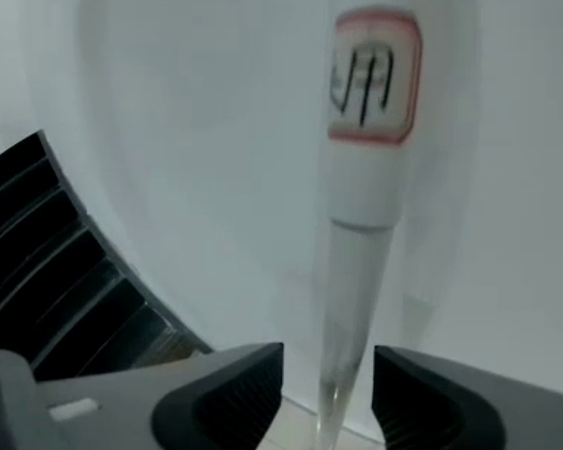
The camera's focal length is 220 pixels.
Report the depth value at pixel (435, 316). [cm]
It's roughly 9 cm from the lens.

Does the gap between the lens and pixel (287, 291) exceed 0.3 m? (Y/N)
N

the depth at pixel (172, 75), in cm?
Approximately 13 cm.

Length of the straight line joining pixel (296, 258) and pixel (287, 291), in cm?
Estimated: 3 cm.

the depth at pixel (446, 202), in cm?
About 7 cm.

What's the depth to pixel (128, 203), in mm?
That's 263 mm.

